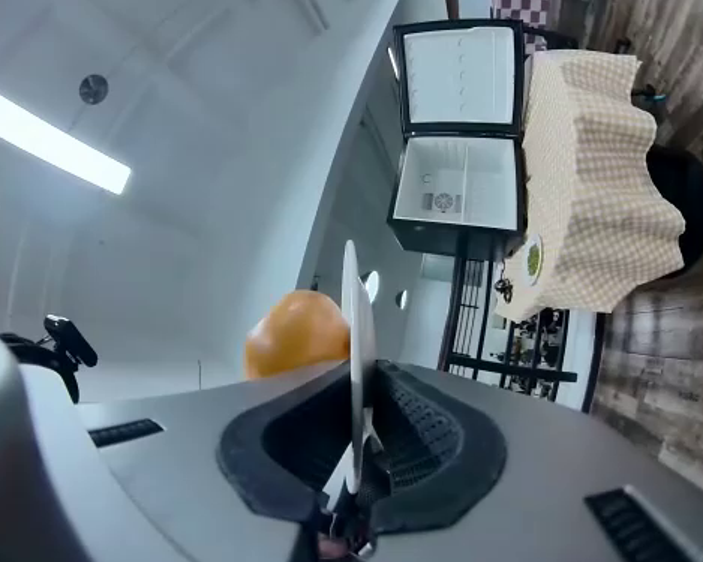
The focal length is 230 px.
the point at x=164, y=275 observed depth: 219 centimeters
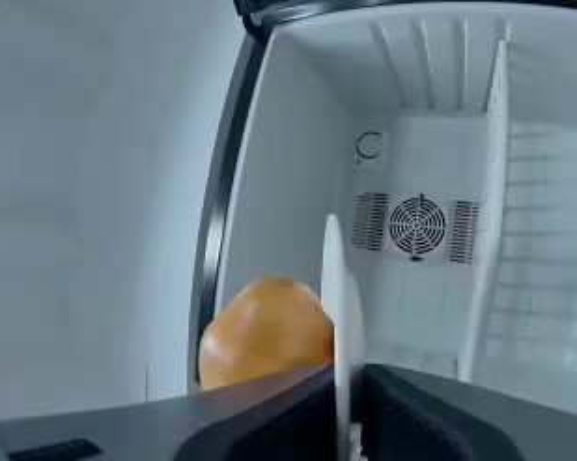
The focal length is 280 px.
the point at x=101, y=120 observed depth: 154 centimeters
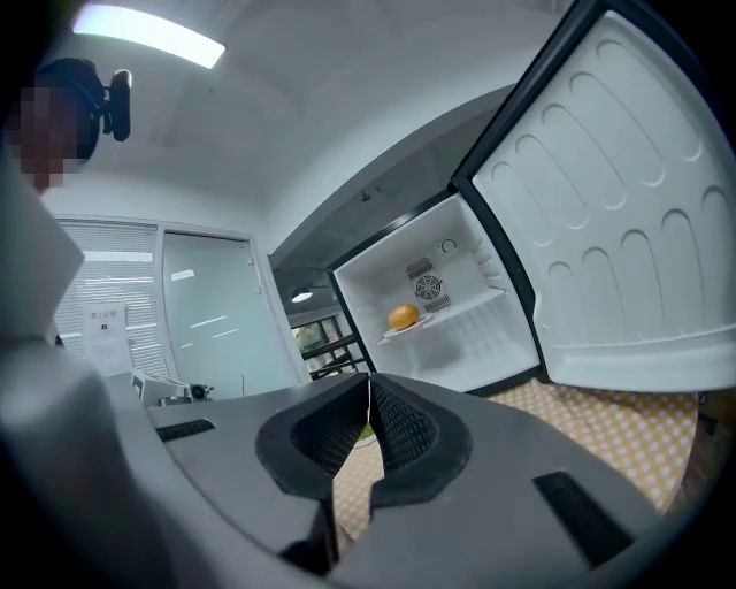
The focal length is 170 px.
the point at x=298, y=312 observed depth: 392 centimeters
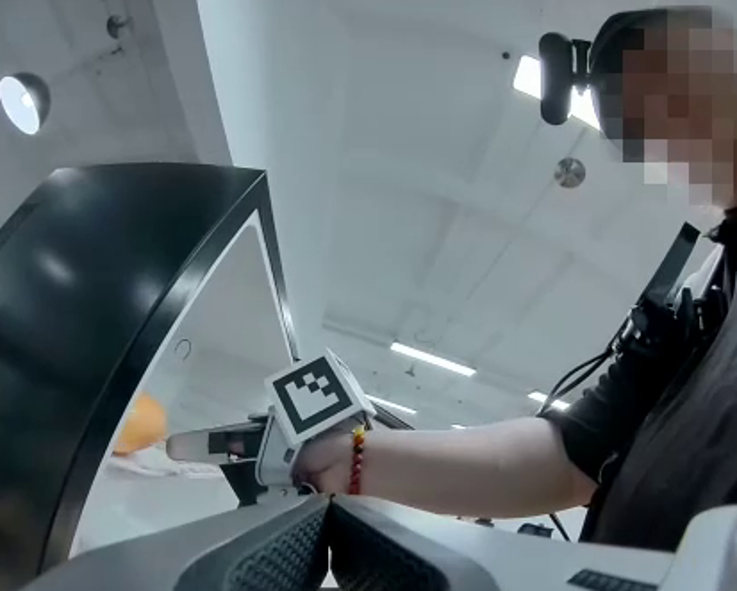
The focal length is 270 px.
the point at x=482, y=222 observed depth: 293 centimeters
